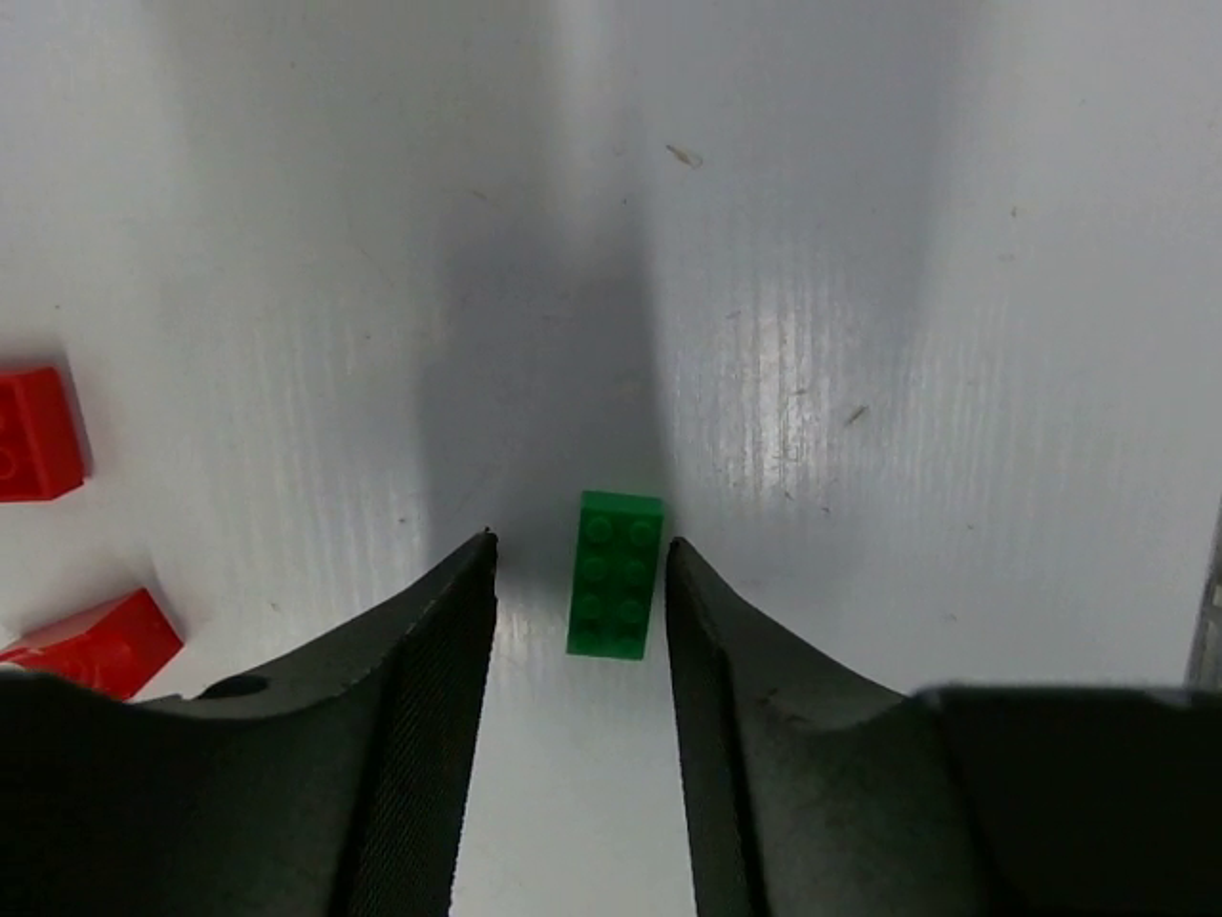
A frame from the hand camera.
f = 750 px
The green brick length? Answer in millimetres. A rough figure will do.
33 mm

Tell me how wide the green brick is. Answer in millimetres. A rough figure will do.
16 mm

